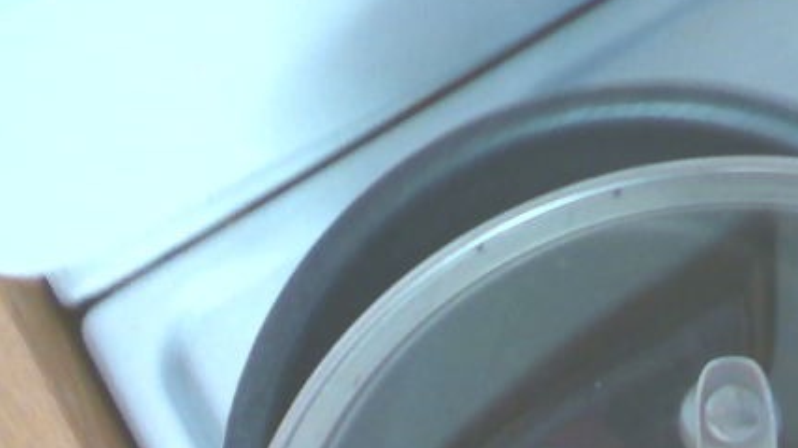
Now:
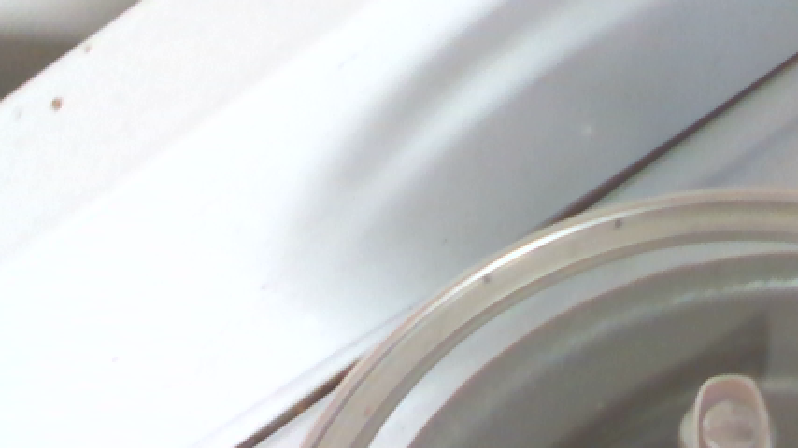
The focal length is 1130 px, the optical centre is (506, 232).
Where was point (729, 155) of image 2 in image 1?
[637, 22]
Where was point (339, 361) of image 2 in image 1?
[266, 180]
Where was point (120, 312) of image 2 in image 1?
[70, 99]
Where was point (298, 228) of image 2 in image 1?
[238, 40]
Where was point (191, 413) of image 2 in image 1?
[126, 210]
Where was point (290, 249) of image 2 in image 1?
[229, 60]
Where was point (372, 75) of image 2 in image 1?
out of view
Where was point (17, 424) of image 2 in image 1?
out of view
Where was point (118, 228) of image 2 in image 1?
[75, 16]
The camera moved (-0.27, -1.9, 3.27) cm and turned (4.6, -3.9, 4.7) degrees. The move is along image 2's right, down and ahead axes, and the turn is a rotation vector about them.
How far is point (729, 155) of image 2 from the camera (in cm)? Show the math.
Same point in image 1: (637, 22)
Lens distortion: small
With the camera's turn undone = (637, 22) rotated by (-4.6, 3.9, -4.7) degrees = (700, 100)
Shift in y = 100 - 155 = -55 px
Pixels from centre = 100 - 232 = -132 px
Depth = (focal length * move down - pixels from centre * move ahead) / shift = (1130 * (-1.9) - (-132) * 3.27) / (-55) = (-2147 - (-431.64)) / (-55) = -1715.36 / (-55) = 31.2 cm
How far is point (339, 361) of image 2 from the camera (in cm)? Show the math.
Same point in image 1: (266, 180)
Lens distortion: small
With the camera's turn undone = (266, 180) rotated by (-4.6, 3.9, -4.7) degrees = (346, 287)
Shift in y = 287 - 361 = -74 px
Pixels from centre = 287 - 232 = 55 px
Depth = (focal length * move down - pixels from centre * move ahead) / shift = (1130 * (-1.9) - 55 * 3.27) / (-74) = (-2147 - 179.85) / (-74) = -2326.85 / (-74) = 31.4 cm
